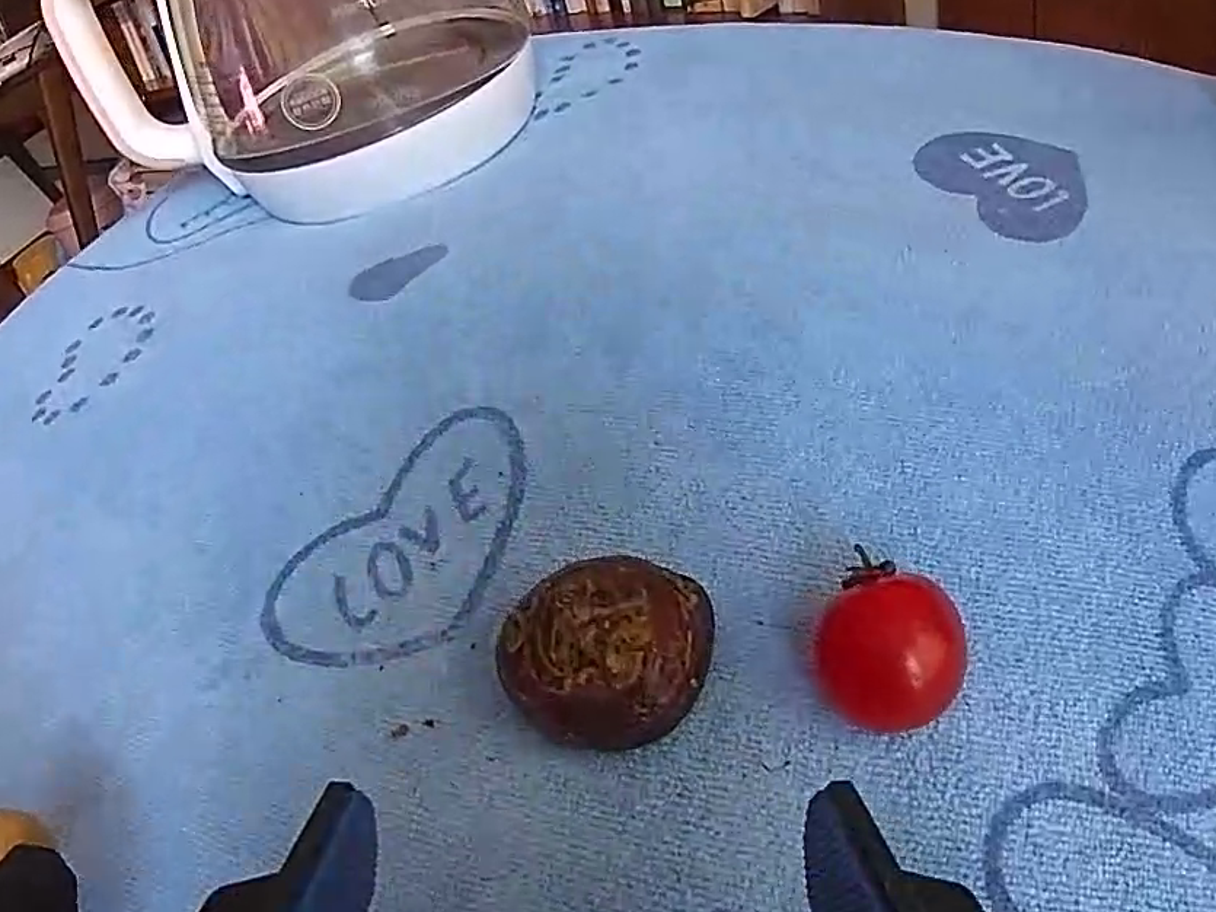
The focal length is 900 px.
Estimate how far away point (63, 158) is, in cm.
154.3
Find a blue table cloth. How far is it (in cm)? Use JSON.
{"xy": [737, 321], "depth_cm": 24.0}
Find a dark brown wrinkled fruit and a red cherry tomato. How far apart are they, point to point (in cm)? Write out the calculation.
Dark brown wrinkled fruit: at (606, 649), depth ~ 16.2 cm
Red cherry tomato: at (890, 649), depth ~ 15.0 cm
Difference in the image plane ~ 4.9 cm
Depth difference = 16.2 - 15.0 = 1.2 cm
Total distance = sqrt(difference in the image plane**2 + depth difference**2) = sqrt(4.9**2 + 1.2**2) = 5.0 cm
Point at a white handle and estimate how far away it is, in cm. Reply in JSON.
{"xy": [77, 29], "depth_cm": 29.6}
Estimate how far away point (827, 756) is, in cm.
16.1
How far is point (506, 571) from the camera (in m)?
0.205
